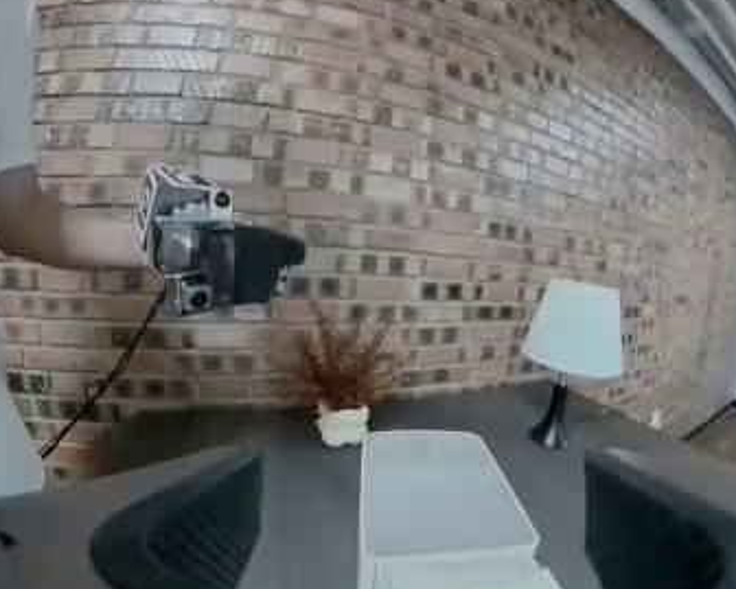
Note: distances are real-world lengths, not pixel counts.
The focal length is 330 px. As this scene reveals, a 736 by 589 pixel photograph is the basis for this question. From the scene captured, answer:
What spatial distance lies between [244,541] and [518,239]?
3.166 ft

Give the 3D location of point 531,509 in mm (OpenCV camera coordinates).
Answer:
(252, 347, 430)

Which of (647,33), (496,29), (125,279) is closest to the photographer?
(125,279)

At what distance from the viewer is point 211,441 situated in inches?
23.58

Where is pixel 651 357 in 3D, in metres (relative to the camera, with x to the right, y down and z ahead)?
(1.348, 0.310, 1.225)

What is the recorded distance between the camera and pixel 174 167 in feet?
2.058

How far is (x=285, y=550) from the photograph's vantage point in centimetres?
36.2

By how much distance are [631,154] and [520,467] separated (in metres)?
1.254

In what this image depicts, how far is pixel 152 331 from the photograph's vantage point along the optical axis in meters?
0.662

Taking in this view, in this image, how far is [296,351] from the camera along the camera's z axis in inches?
29.78

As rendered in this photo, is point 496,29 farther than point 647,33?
No

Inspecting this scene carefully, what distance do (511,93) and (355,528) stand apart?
1.095 meters

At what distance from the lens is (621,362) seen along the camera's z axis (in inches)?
20.52

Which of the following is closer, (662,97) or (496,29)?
(496,29)

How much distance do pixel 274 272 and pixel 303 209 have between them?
1.418 feet

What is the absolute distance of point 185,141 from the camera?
24.63 inches

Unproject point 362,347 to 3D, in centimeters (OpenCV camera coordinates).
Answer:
(-1.4, 12.8, 80.2)

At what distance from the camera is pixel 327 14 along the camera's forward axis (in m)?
0.656

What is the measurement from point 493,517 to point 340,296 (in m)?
0.549

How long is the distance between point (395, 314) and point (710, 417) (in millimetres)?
3023

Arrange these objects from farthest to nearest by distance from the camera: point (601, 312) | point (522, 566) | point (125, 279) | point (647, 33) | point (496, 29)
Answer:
point (647, 33) → point (496, 29) → point (125, 279) → point (601, 312) → point (522, 566)

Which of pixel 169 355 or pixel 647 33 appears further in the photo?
pixel 647 33

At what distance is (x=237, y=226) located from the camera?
32.4 centimetres
